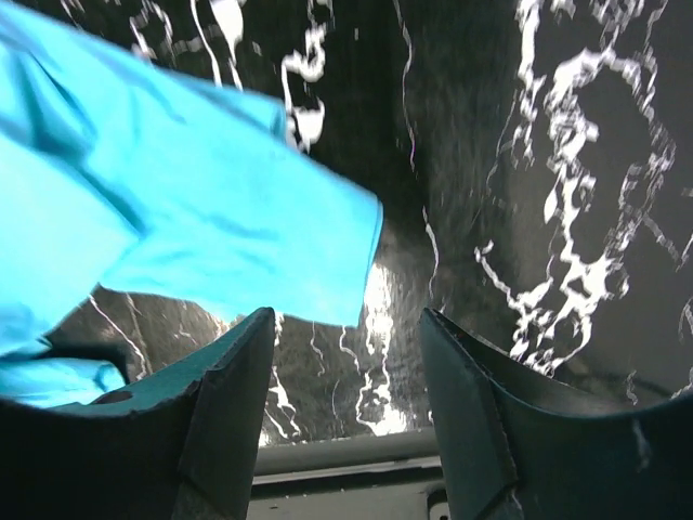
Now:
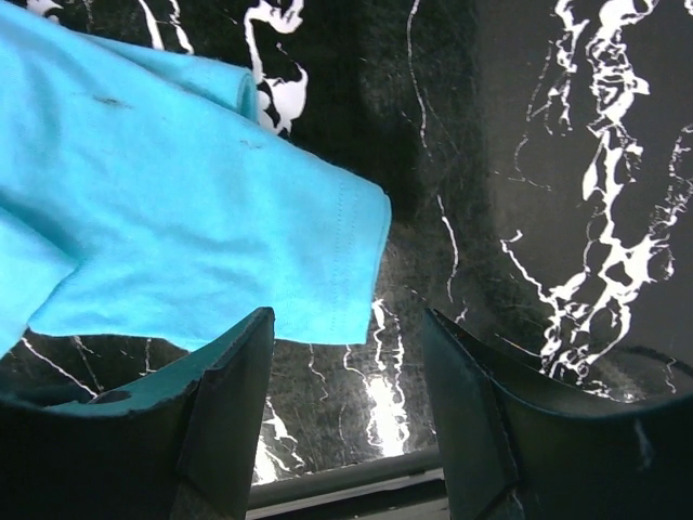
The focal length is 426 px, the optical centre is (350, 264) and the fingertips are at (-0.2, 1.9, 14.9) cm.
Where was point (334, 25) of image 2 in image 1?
[347, 74]
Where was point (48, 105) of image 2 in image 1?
[137, 120]
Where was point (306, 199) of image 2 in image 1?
[316, 201]
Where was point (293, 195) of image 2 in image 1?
[307, 197]
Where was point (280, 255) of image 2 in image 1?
[293, 244]
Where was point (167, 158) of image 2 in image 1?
[216, 163]
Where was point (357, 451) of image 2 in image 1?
[347, 426]
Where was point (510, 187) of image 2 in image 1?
[483, 205]
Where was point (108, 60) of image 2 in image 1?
[181, 90]
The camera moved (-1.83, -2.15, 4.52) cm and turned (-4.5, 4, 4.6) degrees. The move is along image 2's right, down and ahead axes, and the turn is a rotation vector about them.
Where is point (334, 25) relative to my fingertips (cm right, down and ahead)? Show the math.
In image 1: (347, 74)
Lens distortion: small
Corrected for the turn = (347, 74) rotated by (4.5, -4, -4.6) degrees = (299, 34)
Disparity in x = 299 − 334 = -35 px
Pixels from centre = 299 − 350 = -51 px
Depth = (focal length × move right − pixels from centre × move ahead) ÷ disparity = (426 × (-1.83) − (-51) × 4.52) ÷ (-35) = (-779.58 − (-230.52)) ÷ (-35) = -549.06 ÷ (-35) = 15.7 cm
Right of the camera = (x − centre x) × depth ÷ focal length = (334 − 350) × 15.7 ÷ 426 = -0.6 cm
Down from the camera = (y − centre y) × depth ÷ focal length = (25 − 264) × 15.7 ÷ 426 = -8.8 cm
From the fingertips = (right, down, depth) − fingertips = (-0.6, -8.8, 15.7) − (-0.2, 1.9, 14.9) = (-0.4, -10.7, 0.8) cm
Between the fingers? no
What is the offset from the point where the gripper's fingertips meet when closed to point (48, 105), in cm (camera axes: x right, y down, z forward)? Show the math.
In image 1: (137, 120)
Lens distortion: small
Corrected for the turn = (137, 120) rotated by (4.5, -4, -4.6) degrees = (78, 95)
Disparity in x = 78 − 48 = 30 px
Pixels from centre = 78 − 350 = -272 px
Depth = (focal length × move right − pixels from centre × move ahead) ÷ disparity = (426 × (-1.83) − (-272) × 4.52) ÷ 30 = (-779.58 − (-1229.44)) ÷ 30 = 449.86 ÷ 30 = 15.0 cm
Right of the camera ≈ -10.8 cm
Down from the camera ≈ -5.7 cm
From the fingertips = (right, down, depth) − fingertips = (-10.8, -5.7, 15.0) − (-0.2, 1.9, 14.9) = (-10.6, -7.6, 0.1) cm
Between the fingers? no
